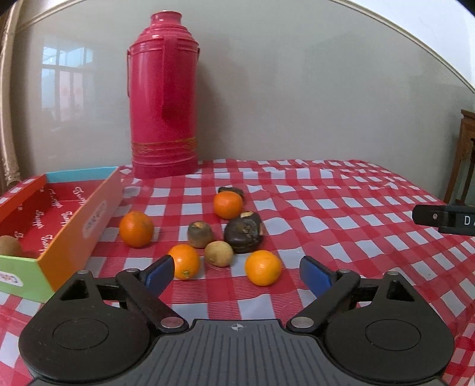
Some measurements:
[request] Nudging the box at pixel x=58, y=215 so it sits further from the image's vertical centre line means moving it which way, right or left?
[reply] Left.
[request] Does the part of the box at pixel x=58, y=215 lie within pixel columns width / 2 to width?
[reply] No.
